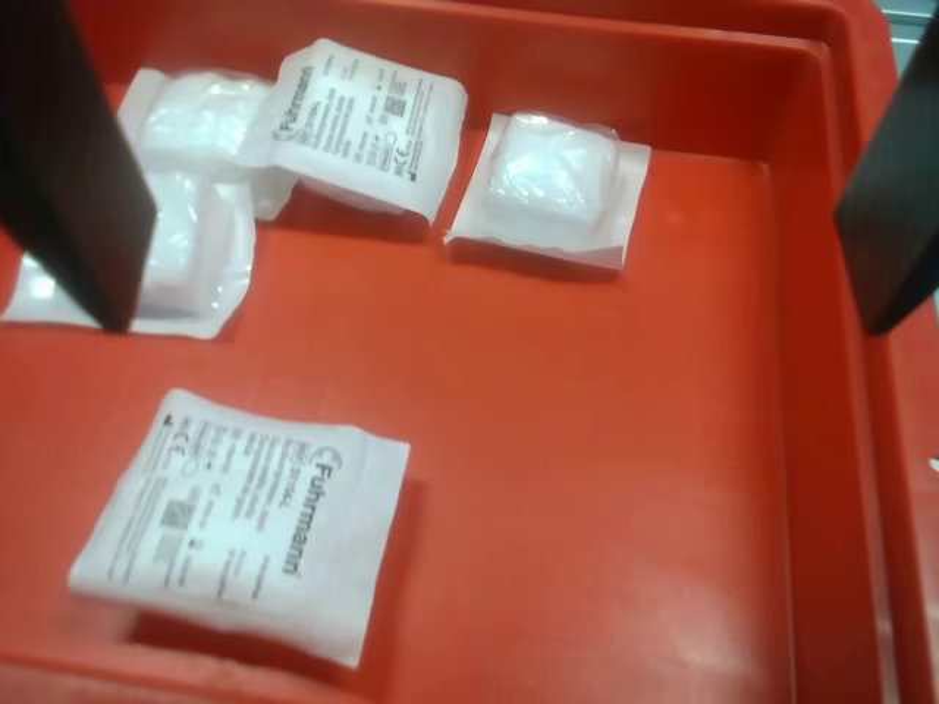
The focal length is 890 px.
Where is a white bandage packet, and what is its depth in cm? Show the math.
Location: (555, 187)
Opposite edges: (475, 173), (635, 208)
Apparent size = √((635 - 475)² + (208 - 173)²) = 164 px
Physical size ≈ 6.9 cm
Depth = focal length · physical size / apparent size = 890 · 6.9 / 164 = 37.4 cm
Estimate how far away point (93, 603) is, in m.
0.29
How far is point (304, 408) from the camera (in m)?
0.33
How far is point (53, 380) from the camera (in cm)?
33.0
